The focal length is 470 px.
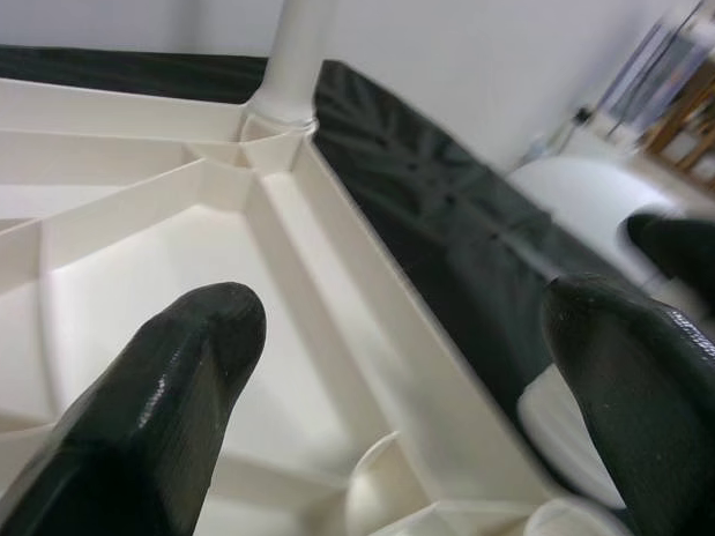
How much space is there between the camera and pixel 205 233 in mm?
277

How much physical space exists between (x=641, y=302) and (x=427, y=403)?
179mm

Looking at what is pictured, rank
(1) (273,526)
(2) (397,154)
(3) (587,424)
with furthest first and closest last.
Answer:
(2) (397,154)
(1) (273,526)
(3) (587,424)

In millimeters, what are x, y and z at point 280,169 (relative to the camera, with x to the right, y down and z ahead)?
(-56, -72, 343)

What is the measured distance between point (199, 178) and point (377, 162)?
21.4 centimetres

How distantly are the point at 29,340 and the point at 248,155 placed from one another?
172 mm

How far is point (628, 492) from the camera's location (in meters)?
0.075

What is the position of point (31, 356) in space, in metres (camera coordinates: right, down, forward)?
(-0.135, 0.037, 0.194)

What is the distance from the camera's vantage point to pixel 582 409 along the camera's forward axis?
89mm

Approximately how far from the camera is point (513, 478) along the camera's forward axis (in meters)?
0.211

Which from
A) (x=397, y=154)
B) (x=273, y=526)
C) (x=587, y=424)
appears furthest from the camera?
(x=397, y=154)

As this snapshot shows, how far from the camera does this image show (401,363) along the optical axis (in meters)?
0.258

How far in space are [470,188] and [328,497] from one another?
36.8cm

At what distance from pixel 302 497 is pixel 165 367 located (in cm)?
14.0

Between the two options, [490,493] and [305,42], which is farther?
[305,42]

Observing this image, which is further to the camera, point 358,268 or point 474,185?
point 474,185

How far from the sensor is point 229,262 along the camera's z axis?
0.266 metres

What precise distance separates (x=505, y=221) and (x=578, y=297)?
383mm

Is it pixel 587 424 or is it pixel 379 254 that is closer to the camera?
pixel 587 424

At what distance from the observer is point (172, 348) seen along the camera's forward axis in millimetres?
67

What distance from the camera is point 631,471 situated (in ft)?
0.239

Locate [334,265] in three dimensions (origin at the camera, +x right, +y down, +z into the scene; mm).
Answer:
(-15, -2, 301)

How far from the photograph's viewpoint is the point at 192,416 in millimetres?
66
